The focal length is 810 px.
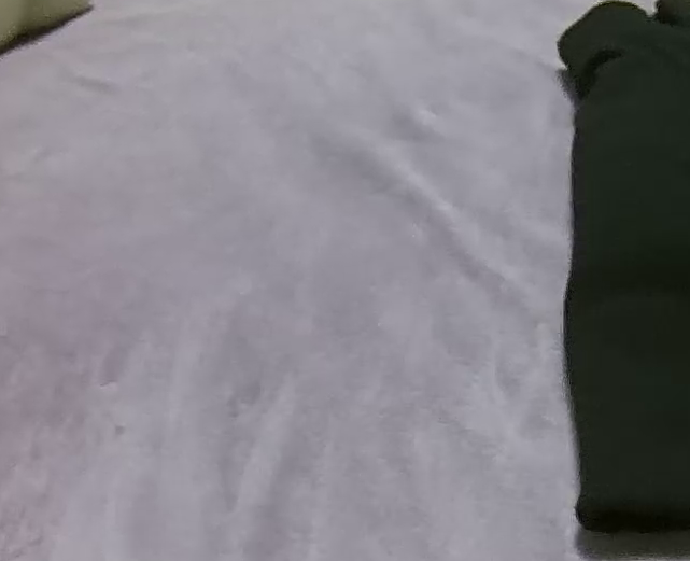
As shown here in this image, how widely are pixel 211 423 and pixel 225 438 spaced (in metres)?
0.012

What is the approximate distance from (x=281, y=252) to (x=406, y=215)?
5.9 cm

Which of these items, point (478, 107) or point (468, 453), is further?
point (478, 107)

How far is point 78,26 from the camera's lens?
0.660 metres

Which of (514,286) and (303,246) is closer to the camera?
(514,286)

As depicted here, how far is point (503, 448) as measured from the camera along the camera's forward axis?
0.265 metres

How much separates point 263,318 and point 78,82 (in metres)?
0.330

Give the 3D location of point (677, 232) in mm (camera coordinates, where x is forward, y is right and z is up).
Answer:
(266, 115, 19)

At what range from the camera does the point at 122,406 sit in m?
0.340

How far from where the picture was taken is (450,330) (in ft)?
1.007

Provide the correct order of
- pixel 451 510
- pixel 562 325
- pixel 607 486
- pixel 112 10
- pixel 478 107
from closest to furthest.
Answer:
pixel 607 486 < pixel 451 510 < pixel 562 325 < pixel 478 107 < pixel 112 10

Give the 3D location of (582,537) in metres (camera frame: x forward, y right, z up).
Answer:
(0.233, 0.073, -0.080)

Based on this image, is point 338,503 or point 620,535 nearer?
point 620,535

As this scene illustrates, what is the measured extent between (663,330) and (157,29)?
47.6 cm

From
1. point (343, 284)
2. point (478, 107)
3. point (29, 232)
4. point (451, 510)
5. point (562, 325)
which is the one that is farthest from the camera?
point (29, 232)

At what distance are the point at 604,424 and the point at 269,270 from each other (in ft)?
0.589

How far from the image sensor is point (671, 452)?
22.5 centimetres

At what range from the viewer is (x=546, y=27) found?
1.444ft

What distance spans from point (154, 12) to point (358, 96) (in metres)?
0.266

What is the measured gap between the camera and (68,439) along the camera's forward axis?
33.9cm

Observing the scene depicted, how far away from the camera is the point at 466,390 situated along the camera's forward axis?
286 mm

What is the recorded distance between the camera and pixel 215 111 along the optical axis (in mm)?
479

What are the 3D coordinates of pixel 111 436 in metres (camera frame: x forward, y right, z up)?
(0.332, -0.102, -0.062)
